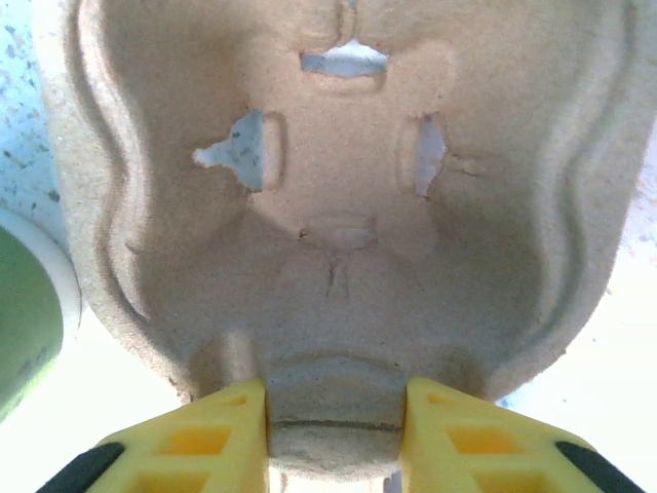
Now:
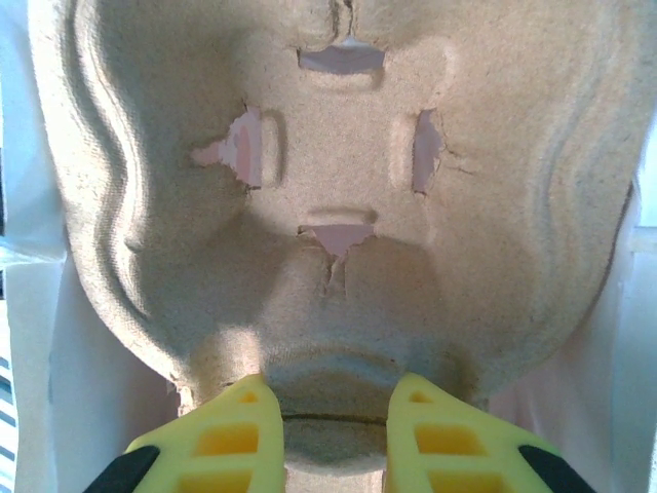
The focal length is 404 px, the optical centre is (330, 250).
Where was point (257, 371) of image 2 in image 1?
moved
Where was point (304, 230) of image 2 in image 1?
moved
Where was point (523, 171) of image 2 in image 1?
moved
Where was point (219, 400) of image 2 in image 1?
moved
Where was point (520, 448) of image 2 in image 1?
on the gripper
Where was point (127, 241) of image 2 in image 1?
moved
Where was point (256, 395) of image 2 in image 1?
moved
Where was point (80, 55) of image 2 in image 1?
moved
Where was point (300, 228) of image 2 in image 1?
moved
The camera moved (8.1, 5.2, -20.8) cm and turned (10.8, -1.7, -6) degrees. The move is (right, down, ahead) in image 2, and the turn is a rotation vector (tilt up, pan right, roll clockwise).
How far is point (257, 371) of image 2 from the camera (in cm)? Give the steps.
Same point in image 1: it moved, so can't triangulate
Estimated depth ≈ 8.7 cm
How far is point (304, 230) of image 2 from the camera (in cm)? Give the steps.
Same point in image 1: it moved, so can't triangulate
Estimated depth ≈ 10.3 cm
